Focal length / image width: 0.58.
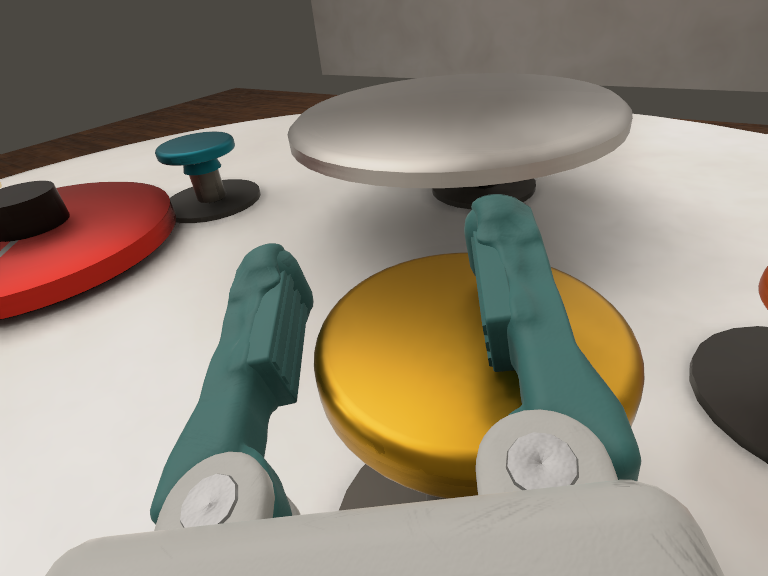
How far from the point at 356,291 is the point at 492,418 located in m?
0.05

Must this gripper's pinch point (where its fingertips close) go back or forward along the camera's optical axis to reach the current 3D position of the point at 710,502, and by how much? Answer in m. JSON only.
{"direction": "forward", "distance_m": 0.050}

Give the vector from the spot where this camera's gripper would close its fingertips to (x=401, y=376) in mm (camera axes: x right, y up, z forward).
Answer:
(4, -27, -25)

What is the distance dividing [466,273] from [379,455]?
60mm

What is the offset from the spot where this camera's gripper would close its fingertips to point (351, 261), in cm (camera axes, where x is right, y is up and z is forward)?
(-2.4, 1.2, 21.9)

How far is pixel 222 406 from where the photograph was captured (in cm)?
8.7

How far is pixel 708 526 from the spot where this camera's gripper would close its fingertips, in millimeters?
157

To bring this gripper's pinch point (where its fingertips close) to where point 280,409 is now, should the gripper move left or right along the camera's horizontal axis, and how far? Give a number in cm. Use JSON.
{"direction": "left", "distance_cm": 5.2}

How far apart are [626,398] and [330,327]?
6.6 cm

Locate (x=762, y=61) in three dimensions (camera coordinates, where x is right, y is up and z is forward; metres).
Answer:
(2.602, 1.557, 3.131)

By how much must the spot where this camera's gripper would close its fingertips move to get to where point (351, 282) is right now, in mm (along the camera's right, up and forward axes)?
(-23, -4, 196)

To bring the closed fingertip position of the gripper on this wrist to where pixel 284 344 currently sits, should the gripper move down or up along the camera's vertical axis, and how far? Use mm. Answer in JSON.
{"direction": "down", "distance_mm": 21}

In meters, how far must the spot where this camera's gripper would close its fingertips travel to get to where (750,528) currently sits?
0.17

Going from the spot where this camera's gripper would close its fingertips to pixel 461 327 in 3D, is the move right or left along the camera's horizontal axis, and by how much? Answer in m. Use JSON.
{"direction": "right", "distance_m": 0.019}

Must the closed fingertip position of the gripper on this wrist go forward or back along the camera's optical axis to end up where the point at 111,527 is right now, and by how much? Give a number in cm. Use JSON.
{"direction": "forward", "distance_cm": 6.3}

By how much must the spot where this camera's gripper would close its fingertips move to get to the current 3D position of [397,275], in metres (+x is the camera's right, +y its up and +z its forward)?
(0.004, -0.005, 0.008)

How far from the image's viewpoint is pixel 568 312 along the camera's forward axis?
0.11 metres

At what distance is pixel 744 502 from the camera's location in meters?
0.17

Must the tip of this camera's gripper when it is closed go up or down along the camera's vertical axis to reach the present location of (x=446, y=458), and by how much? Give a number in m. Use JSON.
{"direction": "down", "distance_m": 0.039}

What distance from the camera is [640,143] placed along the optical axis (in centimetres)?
49.0
